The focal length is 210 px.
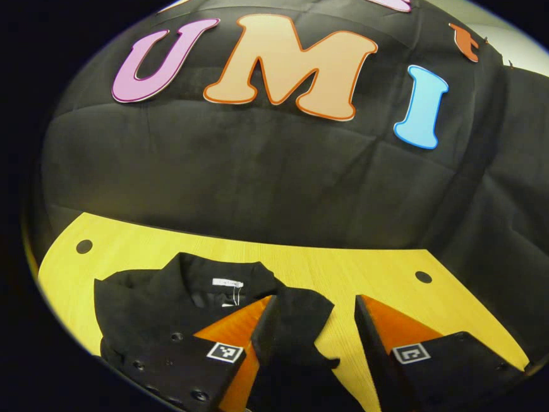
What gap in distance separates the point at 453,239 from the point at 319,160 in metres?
0.468

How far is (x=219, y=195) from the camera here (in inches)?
17.85

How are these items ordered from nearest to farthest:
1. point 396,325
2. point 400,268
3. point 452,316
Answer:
point 396,325, point 452,316, point 400,268

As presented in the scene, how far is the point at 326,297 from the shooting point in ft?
0.966

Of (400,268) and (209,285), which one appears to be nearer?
(209,285)

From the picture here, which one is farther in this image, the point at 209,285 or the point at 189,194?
the point at 189,194

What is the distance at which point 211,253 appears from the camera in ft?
1.335

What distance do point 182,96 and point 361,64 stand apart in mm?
395

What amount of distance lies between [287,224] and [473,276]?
0.595m

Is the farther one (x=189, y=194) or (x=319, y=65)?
(x=189, y=194)

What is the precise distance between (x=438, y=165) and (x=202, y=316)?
2.094 feet

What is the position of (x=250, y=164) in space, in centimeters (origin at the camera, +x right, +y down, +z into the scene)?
(-5.5, -10.1, 42.8)

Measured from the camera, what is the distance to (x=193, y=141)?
39.4 cm

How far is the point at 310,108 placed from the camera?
1.211ft

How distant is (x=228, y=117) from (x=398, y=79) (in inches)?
15.91

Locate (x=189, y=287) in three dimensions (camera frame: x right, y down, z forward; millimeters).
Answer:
(-152, 150, 290)

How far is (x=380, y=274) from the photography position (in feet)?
1.237

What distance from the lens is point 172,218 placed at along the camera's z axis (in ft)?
1.544

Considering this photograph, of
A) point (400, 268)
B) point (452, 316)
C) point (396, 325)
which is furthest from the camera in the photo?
point (400, 268)

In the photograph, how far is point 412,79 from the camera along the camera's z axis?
1.011 ft

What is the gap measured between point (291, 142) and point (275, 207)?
174mm

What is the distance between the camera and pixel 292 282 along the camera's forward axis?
34.8 cm

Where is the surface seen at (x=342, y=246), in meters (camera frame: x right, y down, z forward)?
(0.183, 0.127, 0.517)
